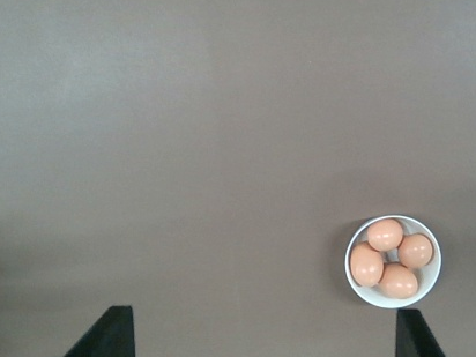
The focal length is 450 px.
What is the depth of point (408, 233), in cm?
56.4
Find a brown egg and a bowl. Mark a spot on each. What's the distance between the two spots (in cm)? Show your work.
Brown egg: at (400, 283), depth ≈ 53.3 cm
Bowl: at (428, 274), depth ≈ 54.7 cm
Gap across the image ≈ 3.8 cm
Depth gap = 54.7 − 53.3 = 1.4 cm
Straight-line distance = √(gap across the image² + depth gap²) = √(3.8² + 1.4²) = 4.0 cm
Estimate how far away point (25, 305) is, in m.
0.60
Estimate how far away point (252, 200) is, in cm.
58.1
